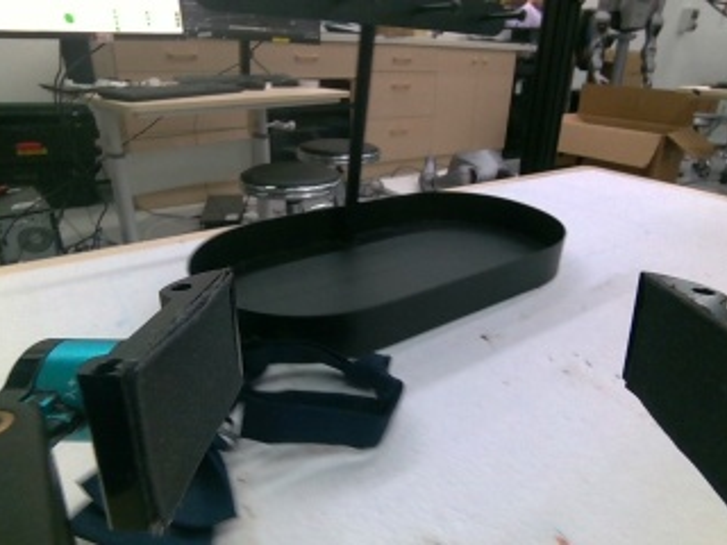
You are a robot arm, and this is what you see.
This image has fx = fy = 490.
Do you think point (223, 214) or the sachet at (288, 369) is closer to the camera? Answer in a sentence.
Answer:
I can't find the sachet in this picture.
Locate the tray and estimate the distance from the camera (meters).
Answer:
(403, 266), 0.38 meters
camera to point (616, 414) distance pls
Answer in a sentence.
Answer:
It's roughly 0.23 meters from the lens.
